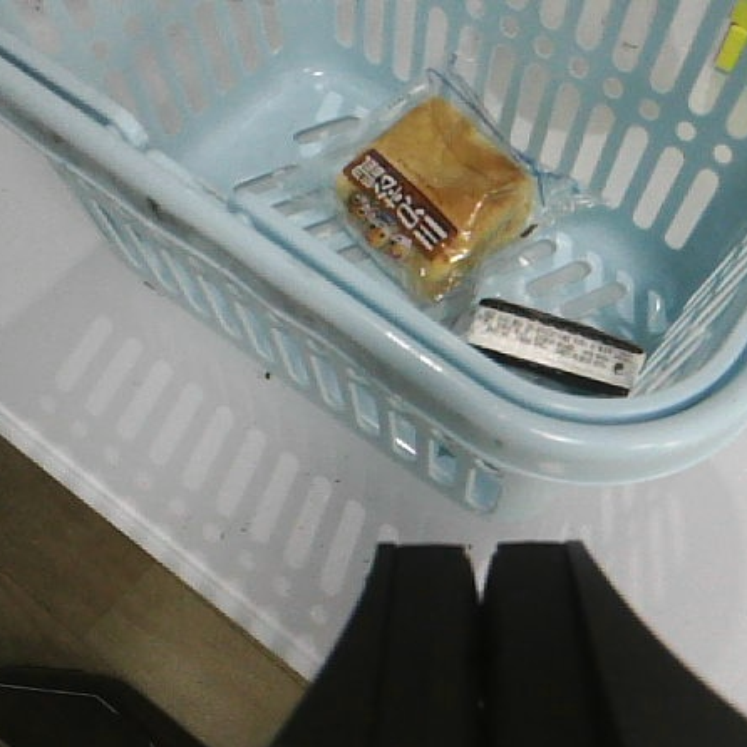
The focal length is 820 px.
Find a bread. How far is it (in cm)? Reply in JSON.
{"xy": [434, 196], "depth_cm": 37.1}
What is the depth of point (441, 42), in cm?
41.3
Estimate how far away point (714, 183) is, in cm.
37.2
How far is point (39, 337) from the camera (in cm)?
39.3
